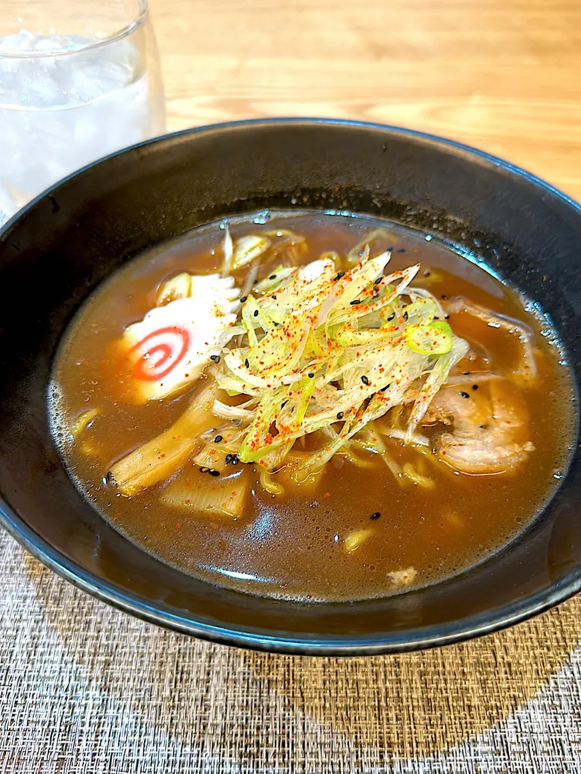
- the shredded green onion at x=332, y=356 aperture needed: 8 centimeters
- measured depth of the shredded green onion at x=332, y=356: 28 centimeters
